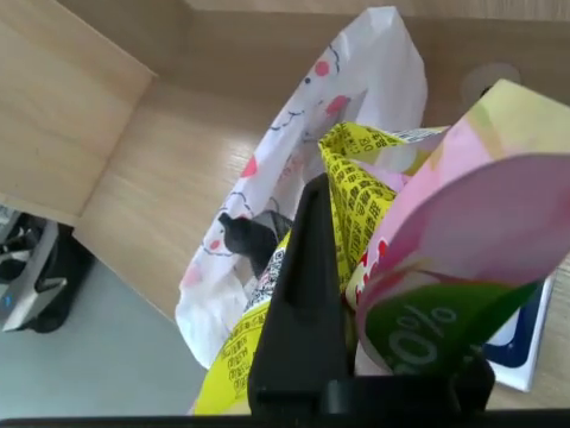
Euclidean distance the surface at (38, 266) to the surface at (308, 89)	179.8 centimetres
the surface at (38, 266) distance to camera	175.8 centimetres
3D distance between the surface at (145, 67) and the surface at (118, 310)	128.5 centimetres
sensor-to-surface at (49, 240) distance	178.2 centimetres
